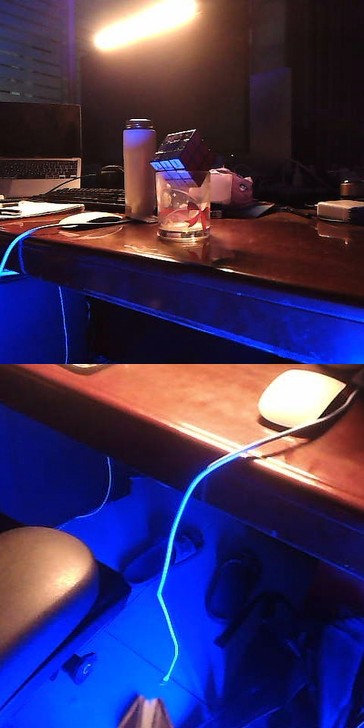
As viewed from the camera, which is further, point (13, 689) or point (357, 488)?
point (357, 488)

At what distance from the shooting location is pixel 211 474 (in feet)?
1.155

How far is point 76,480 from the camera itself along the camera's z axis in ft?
4.161

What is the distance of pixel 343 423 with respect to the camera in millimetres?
374

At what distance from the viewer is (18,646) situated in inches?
10.63

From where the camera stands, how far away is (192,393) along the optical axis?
1.323 feet

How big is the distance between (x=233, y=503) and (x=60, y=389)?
210 mm

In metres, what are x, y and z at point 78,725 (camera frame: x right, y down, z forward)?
(-0.232, 0.401, 0.942)

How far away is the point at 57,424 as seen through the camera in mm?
438

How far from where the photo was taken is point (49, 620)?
28.8 cm

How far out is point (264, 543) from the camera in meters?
1.349

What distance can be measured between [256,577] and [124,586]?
725 mm

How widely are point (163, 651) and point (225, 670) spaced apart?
0.545 ft

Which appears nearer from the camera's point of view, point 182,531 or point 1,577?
point 1,577

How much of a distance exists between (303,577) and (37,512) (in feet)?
2.702

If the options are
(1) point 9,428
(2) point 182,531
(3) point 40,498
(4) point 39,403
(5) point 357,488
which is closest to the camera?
(5) point 357,488

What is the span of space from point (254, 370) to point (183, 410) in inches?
4.75

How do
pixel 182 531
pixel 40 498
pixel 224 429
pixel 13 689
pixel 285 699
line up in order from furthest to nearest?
pixel 182 531
pixel 40 498
pixel 285 699
pixel 224 429
pixel 13 689

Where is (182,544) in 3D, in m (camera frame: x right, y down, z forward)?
(0.003, -0.006, 1.279)

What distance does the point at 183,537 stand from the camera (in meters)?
1.300

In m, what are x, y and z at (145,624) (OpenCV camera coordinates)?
(-0.099, 0.213, 1.130)

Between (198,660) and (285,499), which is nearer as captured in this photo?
(285,499)

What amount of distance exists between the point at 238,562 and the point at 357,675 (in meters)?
0.545
